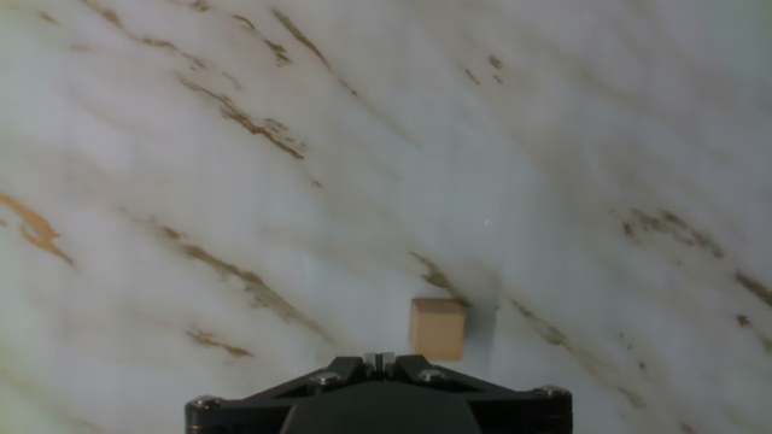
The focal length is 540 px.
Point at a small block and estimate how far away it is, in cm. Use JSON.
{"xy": [438, 315], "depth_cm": 33.8}
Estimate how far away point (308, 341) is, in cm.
36.3
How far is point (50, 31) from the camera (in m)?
0.329
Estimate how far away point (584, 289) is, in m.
0.371
